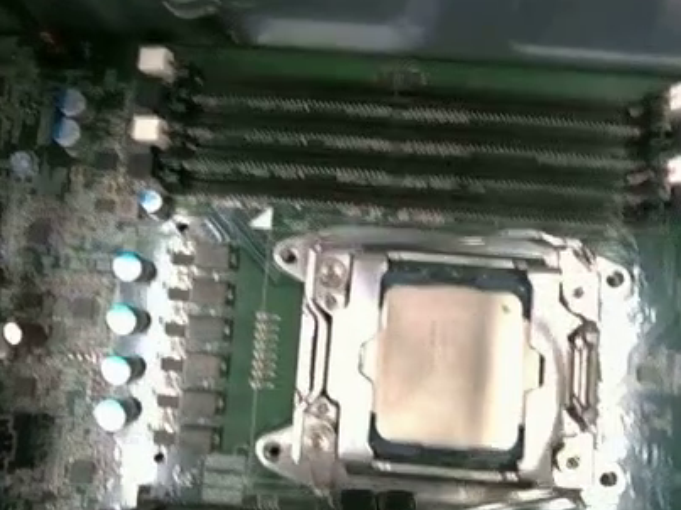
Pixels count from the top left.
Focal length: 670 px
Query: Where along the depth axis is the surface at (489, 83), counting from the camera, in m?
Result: 0.200 m
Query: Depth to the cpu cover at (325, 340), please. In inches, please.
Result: 7.4 in
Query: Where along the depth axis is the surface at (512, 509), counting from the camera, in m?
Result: 0.184 m
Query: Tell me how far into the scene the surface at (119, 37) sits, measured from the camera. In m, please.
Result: 0.205 m
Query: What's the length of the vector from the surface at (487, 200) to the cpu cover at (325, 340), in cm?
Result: 6.2 cm
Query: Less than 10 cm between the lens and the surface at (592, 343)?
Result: no
